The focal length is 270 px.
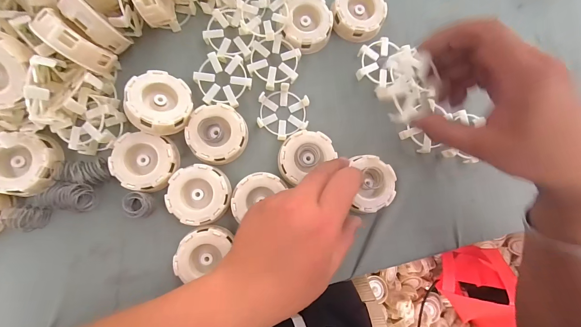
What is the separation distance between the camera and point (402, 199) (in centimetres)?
30.6

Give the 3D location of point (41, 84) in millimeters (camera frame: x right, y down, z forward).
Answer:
(-221, -70, 237)

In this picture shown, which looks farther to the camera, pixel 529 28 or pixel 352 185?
pixel 529 28

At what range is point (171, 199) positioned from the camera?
0.869 feet

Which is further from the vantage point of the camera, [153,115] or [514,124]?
[153,115]

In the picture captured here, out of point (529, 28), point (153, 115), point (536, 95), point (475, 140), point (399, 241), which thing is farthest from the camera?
point (529, 28)

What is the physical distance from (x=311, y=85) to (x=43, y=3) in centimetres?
25.5

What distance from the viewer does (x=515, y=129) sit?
18.2cm

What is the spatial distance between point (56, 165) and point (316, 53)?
11.51 inches

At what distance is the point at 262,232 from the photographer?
196 millimetres

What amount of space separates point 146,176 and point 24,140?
0.373 ft

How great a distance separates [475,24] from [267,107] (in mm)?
196

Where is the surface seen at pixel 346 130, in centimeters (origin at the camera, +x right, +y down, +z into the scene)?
(6.4, -3.8, 30.7)

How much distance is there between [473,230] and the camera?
309 mm

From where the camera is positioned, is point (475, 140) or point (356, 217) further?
point (356, 217)

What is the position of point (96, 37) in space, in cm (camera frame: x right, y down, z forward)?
(-17.7, -11.5, 24.2)

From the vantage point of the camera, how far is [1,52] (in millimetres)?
210

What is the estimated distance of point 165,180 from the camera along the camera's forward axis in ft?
0.872

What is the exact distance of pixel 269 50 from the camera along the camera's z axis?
11.53 inches

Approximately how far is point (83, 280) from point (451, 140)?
0.371m

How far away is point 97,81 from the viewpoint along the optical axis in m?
0.247

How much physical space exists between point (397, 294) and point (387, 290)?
4.0 centimetres

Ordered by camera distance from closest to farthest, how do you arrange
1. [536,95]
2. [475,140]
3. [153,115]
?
[536,95] → [475,140] → [153,115]
